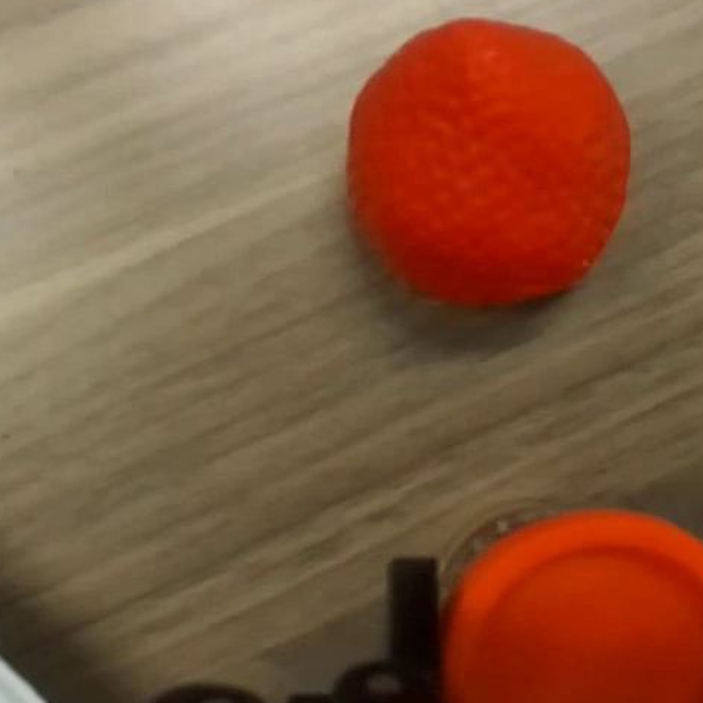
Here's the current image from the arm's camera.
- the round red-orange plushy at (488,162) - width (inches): 1.7
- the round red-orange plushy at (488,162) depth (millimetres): 155
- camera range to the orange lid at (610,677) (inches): 6.1
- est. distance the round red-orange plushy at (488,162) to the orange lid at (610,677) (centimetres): 7.6
